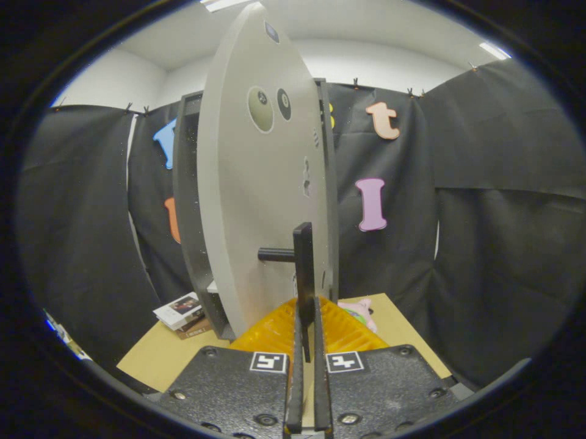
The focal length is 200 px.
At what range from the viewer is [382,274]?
99.2 cm

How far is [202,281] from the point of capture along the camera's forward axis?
491mm

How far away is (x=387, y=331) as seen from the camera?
60.0 cm

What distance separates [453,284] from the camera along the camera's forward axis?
28.95 inches

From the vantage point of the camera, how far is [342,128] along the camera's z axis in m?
0.910

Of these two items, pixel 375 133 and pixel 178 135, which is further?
pixel 375 133

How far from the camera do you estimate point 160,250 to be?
35.98 inches

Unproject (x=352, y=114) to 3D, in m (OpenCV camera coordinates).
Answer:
(0.313, -0.659, 0.886)

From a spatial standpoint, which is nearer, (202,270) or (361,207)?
(202,270)

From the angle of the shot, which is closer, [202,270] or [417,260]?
[202,270]

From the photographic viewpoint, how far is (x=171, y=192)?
900mm

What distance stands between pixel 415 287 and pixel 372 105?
1.264 metres

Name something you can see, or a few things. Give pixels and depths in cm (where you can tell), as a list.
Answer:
- dark cabinet (187, 201): 45.5 cm
- tan counter (164, 356)
- door handle (304, 274)

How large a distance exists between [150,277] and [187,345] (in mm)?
641

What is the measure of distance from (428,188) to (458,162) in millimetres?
260

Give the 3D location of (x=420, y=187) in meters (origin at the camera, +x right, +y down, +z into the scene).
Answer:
(0.678, -0.201, 0.882)

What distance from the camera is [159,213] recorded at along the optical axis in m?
0.899

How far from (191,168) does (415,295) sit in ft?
4.431
